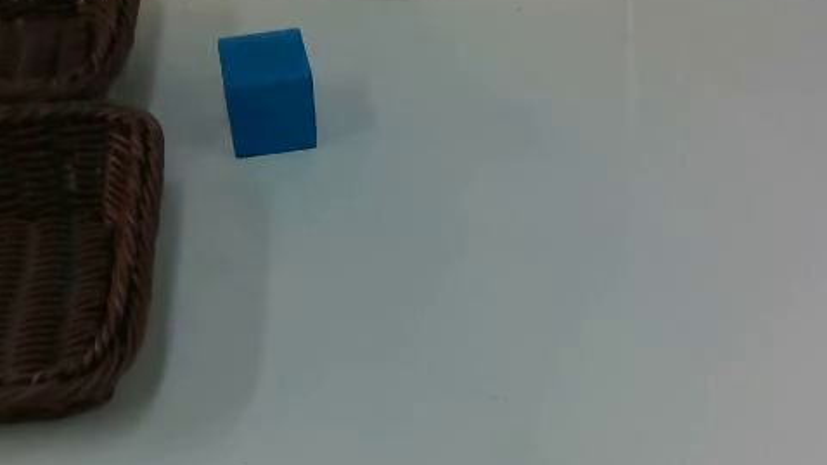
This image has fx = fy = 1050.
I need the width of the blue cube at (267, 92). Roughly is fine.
About 5 cm, judging by the image.

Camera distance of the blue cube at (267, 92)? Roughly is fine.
Close to 58 cm.

